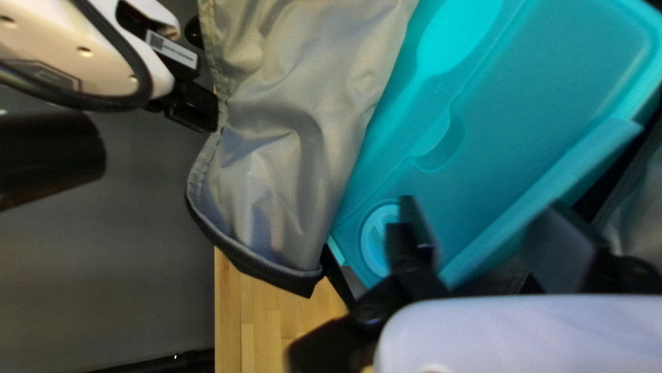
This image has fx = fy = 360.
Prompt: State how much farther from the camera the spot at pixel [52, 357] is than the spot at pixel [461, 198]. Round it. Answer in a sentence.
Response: The range offset of the spot at pixel [52, 357] beyond the spot at pixel [461, 198] is 0.33 metres.

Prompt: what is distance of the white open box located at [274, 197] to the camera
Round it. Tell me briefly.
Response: There isn't a white open box in this view.

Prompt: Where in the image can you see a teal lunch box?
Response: [531, 90]

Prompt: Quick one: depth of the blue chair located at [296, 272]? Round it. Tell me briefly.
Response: I don't see a blue chair.

